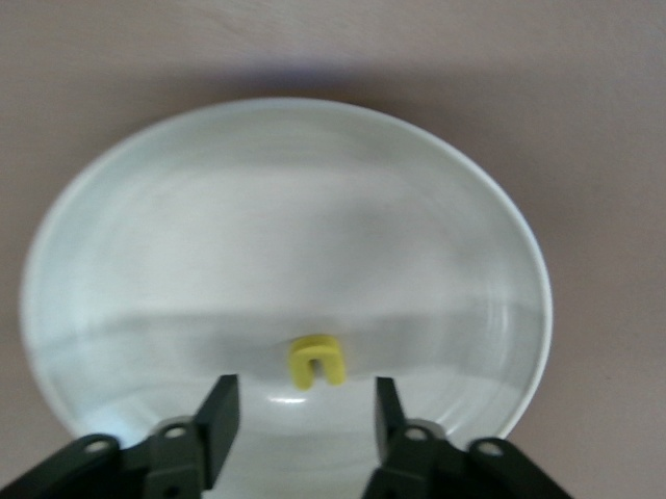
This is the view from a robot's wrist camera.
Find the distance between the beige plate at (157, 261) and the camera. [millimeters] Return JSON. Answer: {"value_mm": 160}
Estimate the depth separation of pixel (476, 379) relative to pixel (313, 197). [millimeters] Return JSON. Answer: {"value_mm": 27}
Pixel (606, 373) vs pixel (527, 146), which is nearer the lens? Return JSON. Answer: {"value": "pixel (527, 146)"}
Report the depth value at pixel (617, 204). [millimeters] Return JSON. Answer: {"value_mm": 159}
